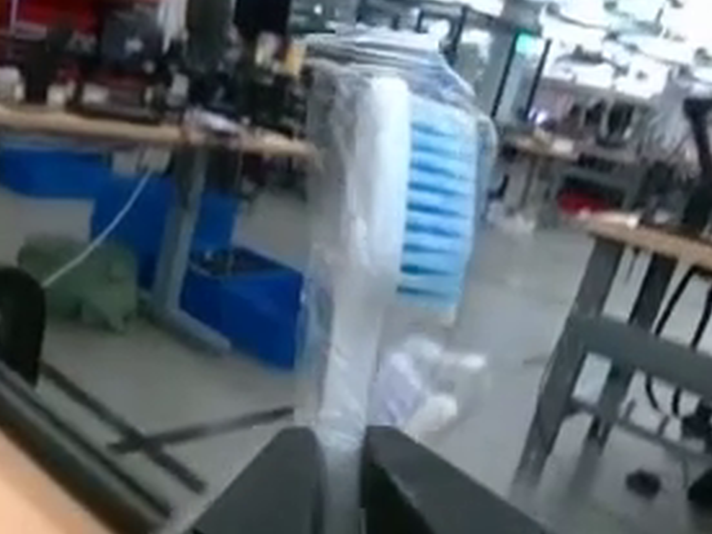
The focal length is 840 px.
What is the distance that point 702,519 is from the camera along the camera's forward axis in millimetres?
2672

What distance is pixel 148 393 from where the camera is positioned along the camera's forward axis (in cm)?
242.4

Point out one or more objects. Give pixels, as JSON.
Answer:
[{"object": "wrapped blue-white toothbrush", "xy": [408, 171]}]

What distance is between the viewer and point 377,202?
11.4 centimetres

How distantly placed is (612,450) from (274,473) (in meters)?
3.144

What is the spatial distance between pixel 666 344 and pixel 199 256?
1.746 metres

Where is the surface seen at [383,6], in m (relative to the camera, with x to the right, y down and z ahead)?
(0.152, -1.669, 5.522)

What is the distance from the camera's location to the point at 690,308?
10.073ft

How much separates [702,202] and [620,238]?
43.4 centimetres

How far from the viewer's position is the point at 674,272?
2.919 meters

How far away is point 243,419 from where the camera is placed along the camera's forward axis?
242.2 cm

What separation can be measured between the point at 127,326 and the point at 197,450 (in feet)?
2.902

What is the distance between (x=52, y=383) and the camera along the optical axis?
2310mm

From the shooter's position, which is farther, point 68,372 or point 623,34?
point 623,34

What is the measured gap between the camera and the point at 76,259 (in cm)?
284.4

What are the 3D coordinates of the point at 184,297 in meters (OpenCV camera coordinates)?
(-0.656, 0.119, 3.110)

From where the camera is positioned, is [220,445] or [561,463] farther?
[561,463]
